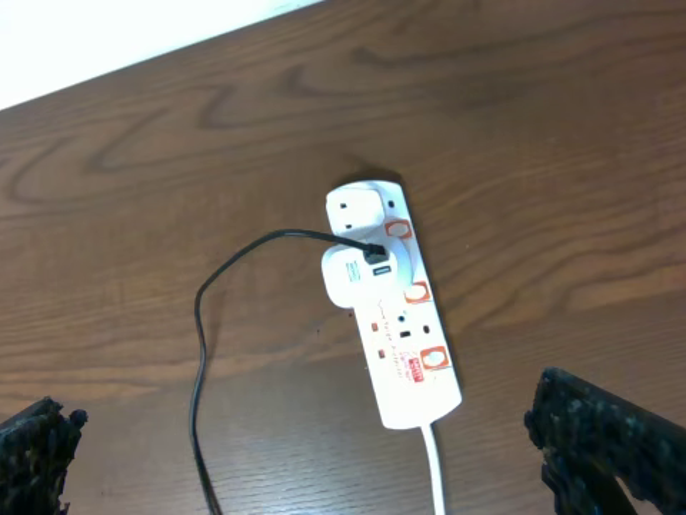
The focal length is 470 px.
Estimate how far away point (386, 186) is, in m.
0.405
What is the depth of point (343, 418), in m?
0.403
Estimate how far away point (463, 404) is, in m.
0.384
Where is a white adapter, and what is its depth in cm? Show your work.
Location: (379, 285)
Edge pixels: (366, 357), (443, 334)
Size in pixels = √((443 - 366)² + (357 - 334)²) = 80 px
True size ≈ 6.5 cm
Depth = focal length × true size / size in pixels = 470 × 6.5 / 80 = 38.2 cm
